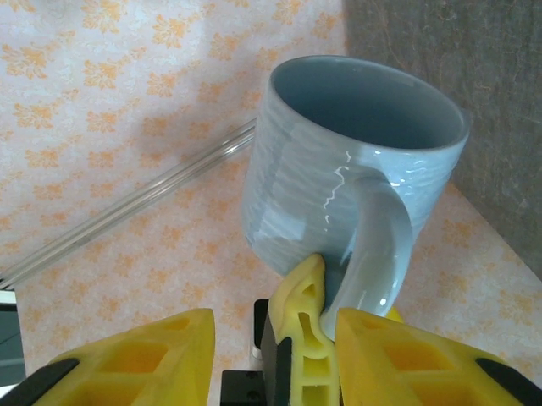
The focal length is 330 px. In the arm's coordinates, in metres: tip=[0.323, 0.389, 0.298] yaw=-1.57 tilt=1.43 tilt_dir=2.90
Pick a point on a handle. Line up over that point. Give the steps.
Handle: pixel (377, 245)
Spot straight below the gripper: right of the picture
Error right in the picture ≈ -0.001 m
Error up in the picture ≈ -0.012 m
Picture right, in the arm's axes = (cos(yaw), sin(yaw)) = (cos(-1.57), sin(-1.57)) = (0.001, -1.000)
Picture up, in the arm's axes = (-sin(yaw), cos(yaw)) = (1.000, 0.001)
Move = error right × picture right + error up × picture up = -0.001 × (0.001, -1.000) + (-0.012) × (1.000, 0.001) = (-0.012, 0.001) m
Goal = tip + move = (0.323, 0.389) + (-0.012, 0.001) = (0.311, 0.390) m
Distance to move = √((-0.012)² + 0.001²) = 0.012 m
Lined up before moving (within 0.02 m)? 0.012 < 0.02, so yes
